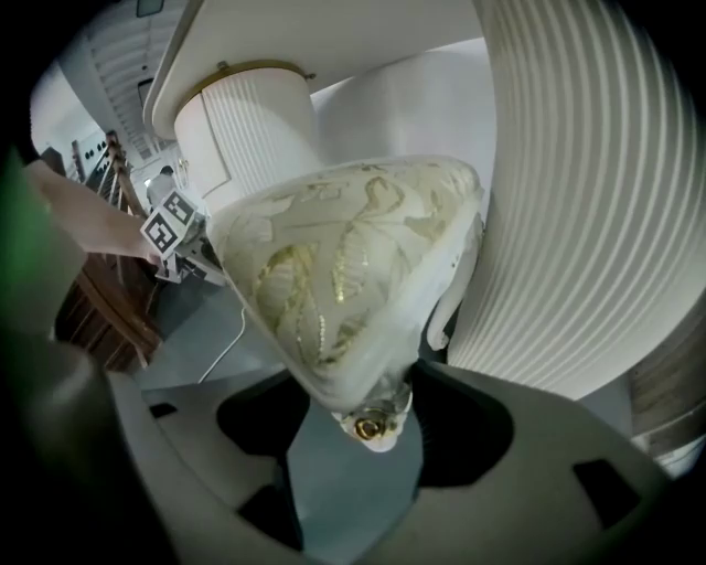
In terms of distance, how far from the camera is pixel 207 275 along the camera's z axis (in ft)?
0.778

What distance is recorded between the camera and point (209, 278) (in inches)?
9.48
